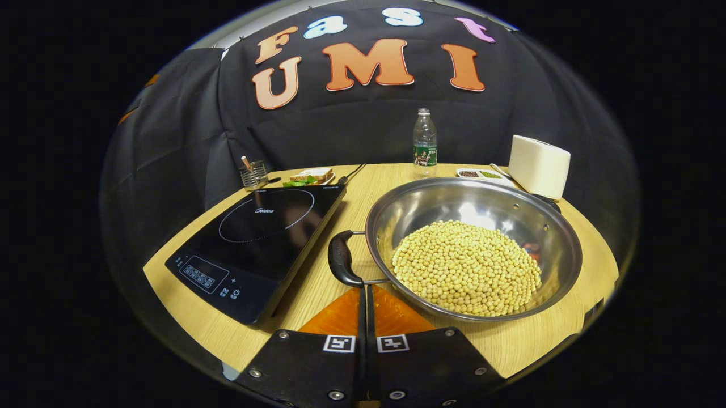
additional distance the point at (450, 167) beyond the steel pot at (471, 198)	12.5 inches
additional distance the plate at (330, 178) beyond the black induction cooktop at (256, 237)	12.7 inches
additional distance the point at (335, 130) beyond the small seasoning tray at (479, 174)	9.2 inches
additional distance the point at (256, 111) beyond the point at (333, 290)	18.0 inches
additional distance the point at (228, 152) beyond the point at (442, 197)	21.7 inches
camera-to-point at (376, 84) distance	21.8 inches
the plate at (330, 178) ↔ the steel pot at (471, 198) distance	15.8 inches
